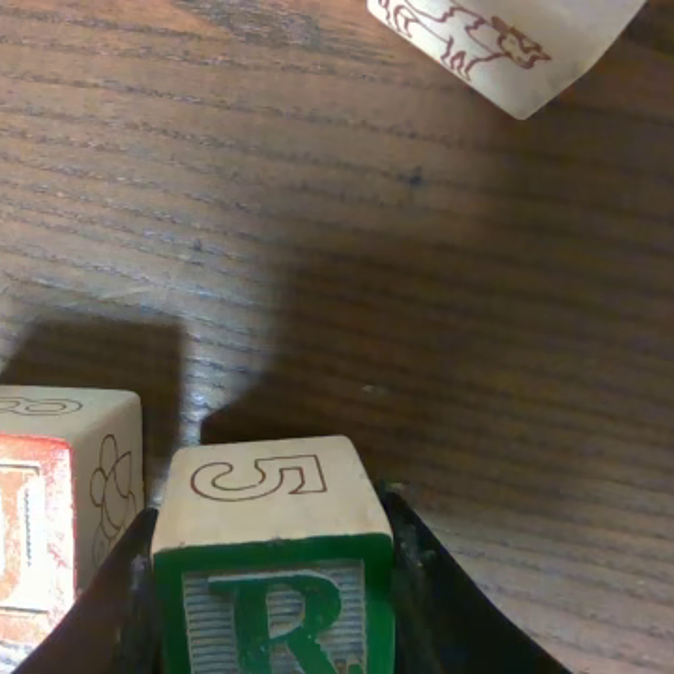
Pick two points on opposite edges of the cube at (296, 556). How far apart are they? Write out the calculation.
Actual size ≈ 2.9 cm
Opposite edges: (154, 559), (392, 554)
Size in pixels = √((392 − 154)² + (559 − 554)²) = 238 px
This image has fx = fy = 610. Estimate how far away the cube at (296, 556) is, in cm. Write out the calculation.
Distance from the camera = focal length × actual size / size in pixels = 610 × 2.9 / 238 = 7.4 cm
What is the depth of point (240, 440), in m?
0.105
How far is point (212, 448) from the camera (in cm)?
9.9
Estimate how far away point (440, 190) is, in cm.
9.9
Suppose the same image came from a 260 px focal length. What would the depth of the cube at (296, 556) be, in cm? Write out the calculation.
Distance from the camera = focal length × actual size / size in pixels = 260 × 2.9 / 238 = 3.2 cm
